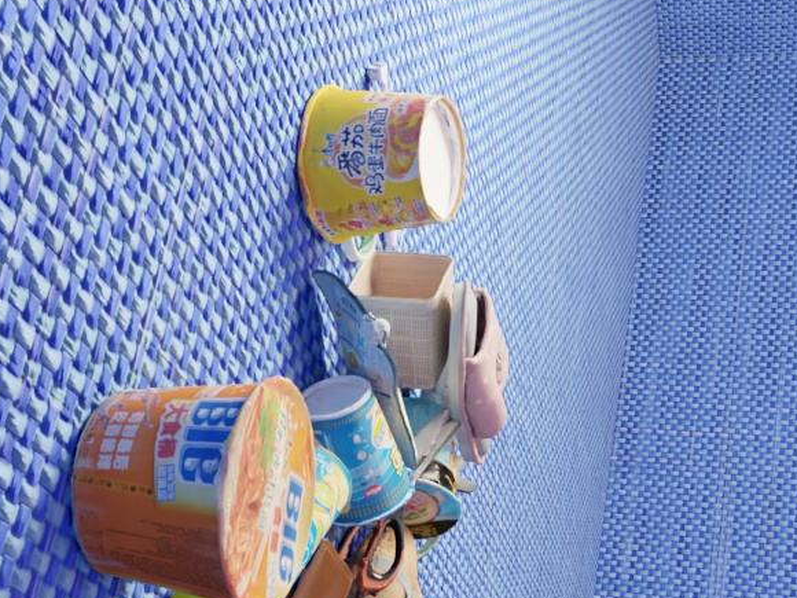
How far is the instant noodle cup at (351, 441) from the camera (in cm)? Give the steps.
Edge pixels: (343, 375), (380, 520)
True span ≈ 13.3 cm
Span in the image = √((380 − 343)² + (520 − 375)²) = 150 px
Focal length ≈ 1260 px
Depth = focal length × true span / span in the image = 1260 × 13.3 / 150 = 111.7 cm
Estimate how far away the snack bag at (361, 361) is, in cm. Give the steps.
Edge pixels: (339, 279), (409, 468)
True span ≈ 18.4 cm
Span in the image = √((409 − 339)² + (468 − 279)²) = 202 px
Depth = focal length × true span / span in the image = 1260 × 18.4 / 202 = 114.8 cm
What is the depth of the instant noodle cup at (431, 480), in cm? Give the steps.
Edge pixels: (430, 398), (422, 538)
True span ≈ 14.5 cm
Span in the image = √((430 − 422)² + (538 − 398)²) = 140 px
Depth = focal length × true span / span in the image = 1260 × 14.5 / 140 = 130.5 cm
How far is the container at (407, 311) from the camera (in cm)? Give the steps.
Edge pixels: (403, 252), (403, 388)
True span ≈ 13.6 cm
Span in the image = 388 − 252 = 136 px
Depth = focal length × true span / span in the image = 1260 × 13.6 / 136 = 126.0 cm
